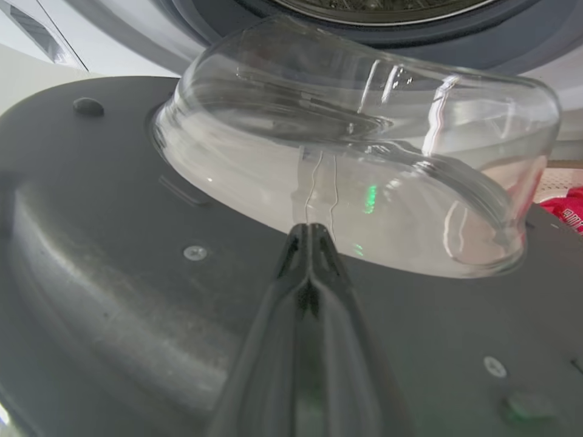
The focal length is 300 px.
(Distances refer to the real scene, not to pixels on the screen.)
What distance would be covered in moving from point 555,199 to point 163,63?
0.62 metres

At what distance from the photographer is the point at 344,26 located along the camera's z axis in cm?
40.5

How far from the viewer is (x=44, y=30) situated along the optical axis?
0.927ft

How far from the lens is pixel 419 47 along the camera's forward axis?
0.36m

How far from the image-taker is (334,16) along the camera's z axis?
15.93 inches

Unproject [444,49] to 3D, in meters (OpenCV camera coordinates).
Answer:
(0.175, -0.194, 0.330)

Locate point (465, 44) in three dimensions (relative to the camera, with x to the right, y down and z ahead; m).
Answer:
(0.186, -0.187, 0.307)

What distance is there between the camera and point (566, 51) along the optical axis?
0.23 meters

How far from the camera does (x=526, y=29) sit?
236 mm

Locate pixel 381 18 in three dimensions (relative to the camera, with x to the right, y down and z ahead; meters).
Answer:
(0.122, -0.273, 0.396)

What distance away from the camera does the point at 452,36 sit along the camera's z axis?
32.4 centimetres

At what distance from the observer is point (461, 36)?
0.31 m

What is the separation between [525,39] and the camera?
0.788 ft
